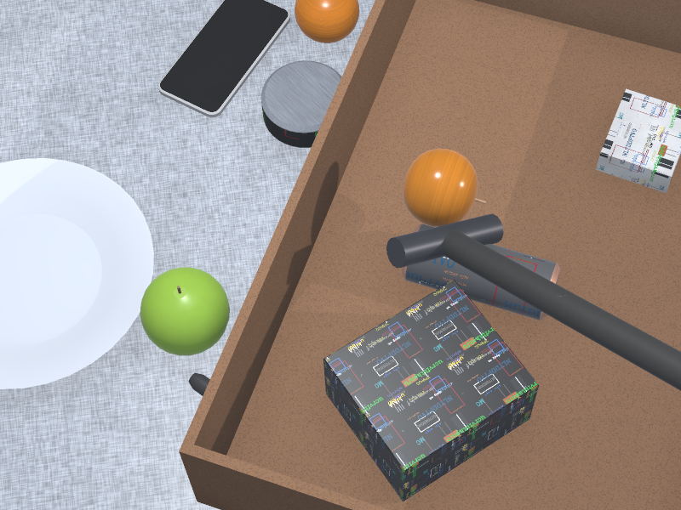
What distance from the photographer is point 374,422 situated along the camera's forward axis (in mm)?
1070

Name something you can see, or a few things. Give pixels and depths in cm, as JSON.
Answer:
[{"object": "box", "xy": [643, 141], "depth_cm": 124.9}, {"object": "can", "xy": [298, 101], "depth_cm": 127.8}]

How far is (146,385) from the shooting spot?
3.858ft

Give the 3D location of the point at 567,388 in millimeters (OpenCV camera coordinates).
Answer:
(198, 117, 1163)

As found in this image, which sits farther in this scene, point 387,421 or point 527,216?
point 527,216

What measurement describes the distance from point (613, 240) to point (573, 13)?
25.5cm

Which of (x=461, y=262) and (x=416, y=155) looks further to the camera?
(x=416, y=155)

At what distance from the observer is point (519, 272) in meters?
1.083

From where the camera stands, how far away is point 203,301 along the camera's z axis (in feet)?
3.737

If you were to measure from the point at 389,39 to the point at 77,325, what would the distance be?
409 mm

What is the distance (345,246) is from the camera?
4.056 feet

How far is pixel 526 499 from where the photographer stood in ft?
3.657

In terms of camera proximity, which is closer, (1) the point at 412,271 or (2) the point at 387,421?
(2) the point at 387,421

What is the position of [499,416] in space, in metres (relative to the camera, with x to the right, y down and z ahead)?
(0.130, 0.132, 1.086)

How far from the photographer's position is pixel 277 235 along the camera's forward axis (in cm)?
110.9

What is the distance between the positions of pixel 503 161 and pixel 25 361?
1.586ft

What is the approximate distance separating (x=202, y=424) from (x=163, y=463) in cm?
12.9

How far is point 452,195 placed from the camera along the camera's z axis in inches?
45.27
